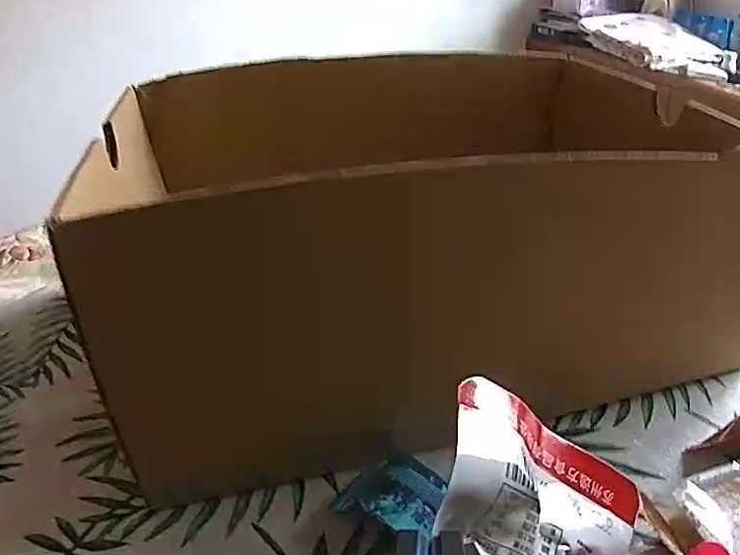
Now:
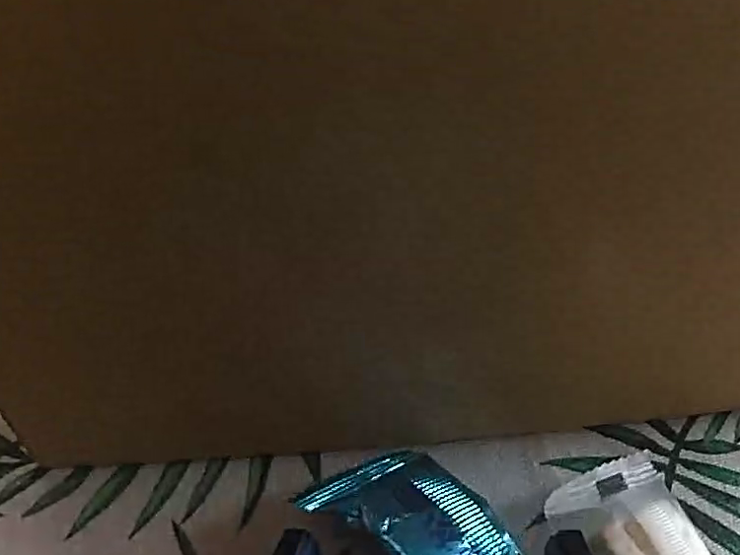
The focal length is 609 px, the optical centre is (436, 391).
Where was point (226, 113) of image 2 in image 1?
[288, 286]
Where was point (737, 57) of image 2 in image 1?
[519, 216]
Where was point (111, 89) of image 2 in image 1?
[233, 277]
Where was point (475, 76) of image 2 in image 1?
[396, 255]
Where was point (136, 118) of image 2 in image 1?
[245, 291]
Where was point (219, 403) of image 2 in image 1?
[276, 444]
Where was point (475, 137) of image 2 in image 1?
[400, 282]
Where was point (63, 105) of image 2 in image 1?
[208, 286]
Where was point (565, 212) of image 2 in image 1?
[448, 309]
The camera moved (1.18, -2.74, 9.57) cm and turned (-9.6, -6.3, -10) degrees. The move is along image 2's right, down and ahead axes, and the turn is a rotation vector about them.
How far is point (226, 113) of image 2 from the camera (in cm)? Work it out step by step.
Same point in image 1: (288, 286)
Lens distortion: too large to triangulate
Depth by eye ≈ 7.2 cm
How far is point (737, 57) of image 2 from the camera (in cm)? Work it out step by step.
Same point in image 1: (519, 216)
Lens distortion: too large to triangulate
Depth by eye ≈ 7.3 cm
